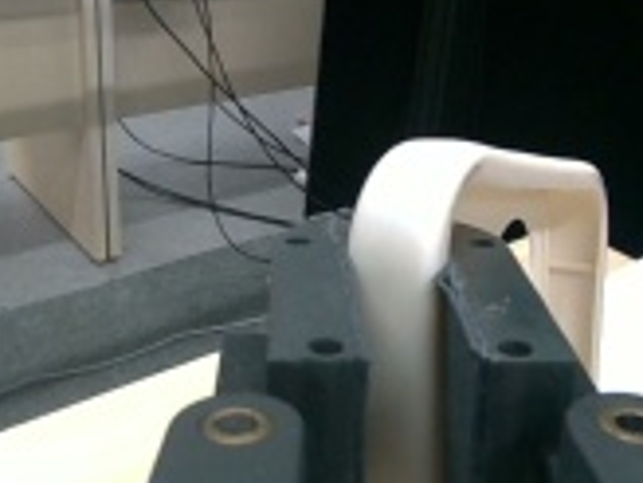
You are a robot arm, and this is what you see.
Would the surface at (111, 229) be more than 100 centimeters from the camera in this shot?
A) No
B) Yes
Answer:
B) Yes
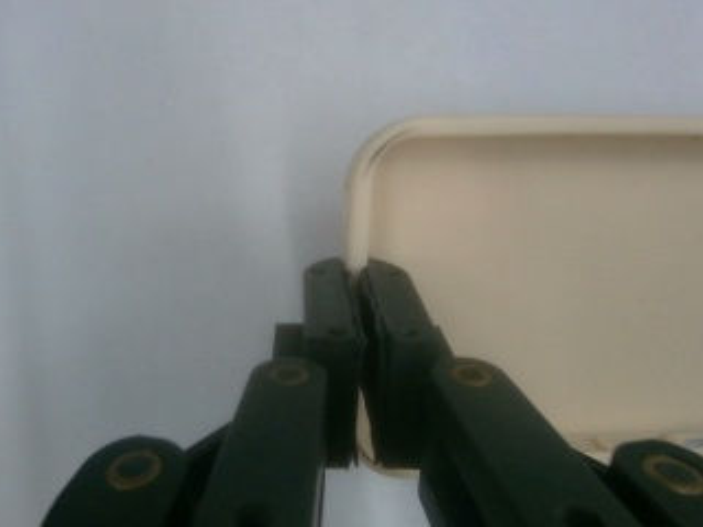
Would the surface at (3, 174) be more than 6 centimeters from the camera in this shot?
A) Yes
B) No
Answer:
A) Yes
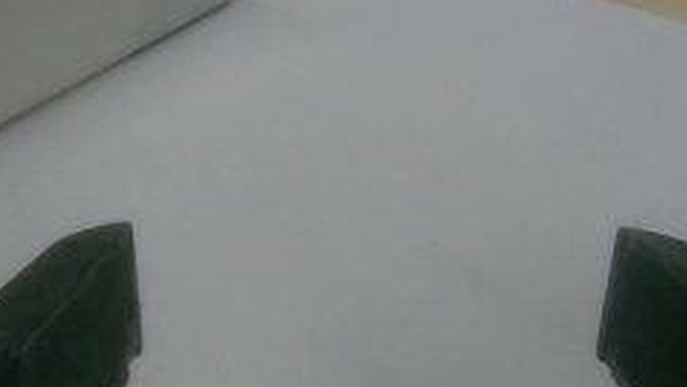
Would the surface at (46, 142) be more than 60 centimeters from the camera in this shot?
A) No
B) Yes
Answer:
A) No
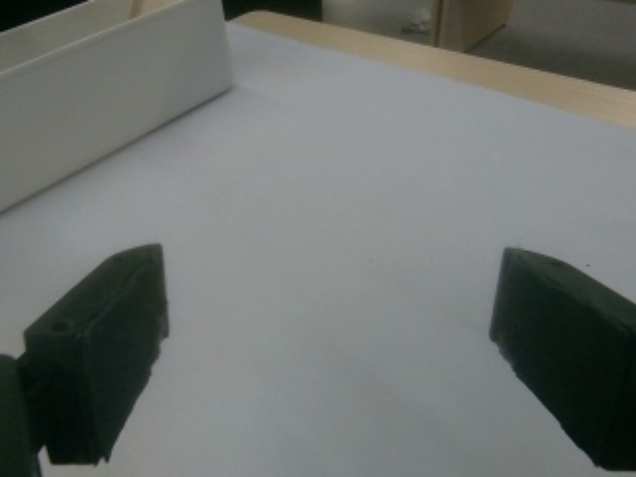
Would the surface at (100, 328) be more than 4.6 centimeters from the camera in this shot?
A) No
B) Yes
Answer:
B) Yes
